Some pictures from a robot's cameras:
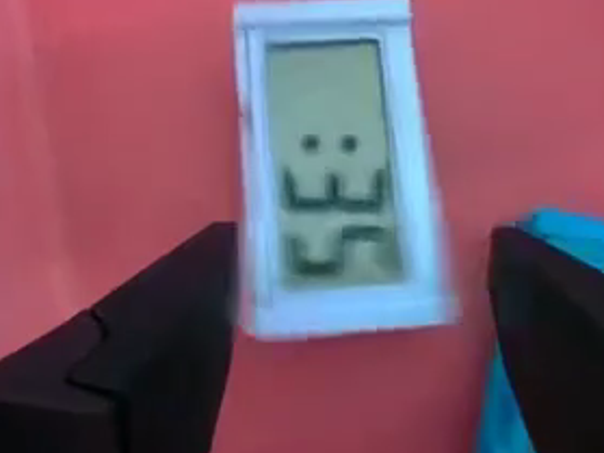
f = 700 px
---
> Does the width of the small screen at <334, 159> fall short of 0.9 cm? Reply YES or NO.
NO
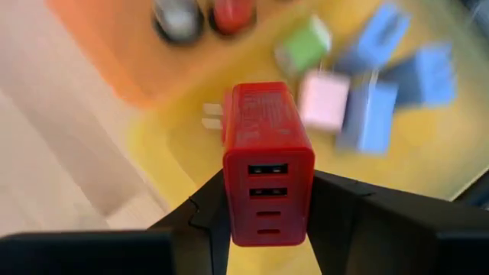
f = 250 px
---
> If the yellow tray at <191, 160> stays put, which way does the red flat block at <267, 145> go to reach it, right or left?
left
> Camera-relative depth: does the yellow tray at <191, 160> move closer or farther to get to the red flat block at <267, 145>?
closer
